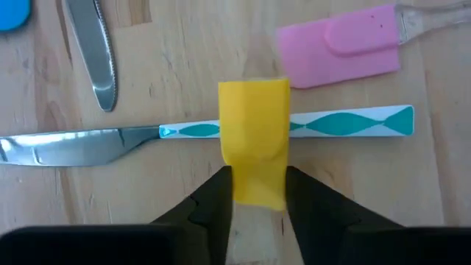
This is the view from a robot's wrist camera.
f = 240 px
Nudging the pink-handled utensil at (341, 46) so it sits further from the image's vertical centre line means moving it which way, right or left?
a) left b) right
b
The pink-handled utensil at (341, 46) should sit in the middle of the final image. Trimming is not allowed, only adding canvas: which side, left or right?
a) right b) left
a
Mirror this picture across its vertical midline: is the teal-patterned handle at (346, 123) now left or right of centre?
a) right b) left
b
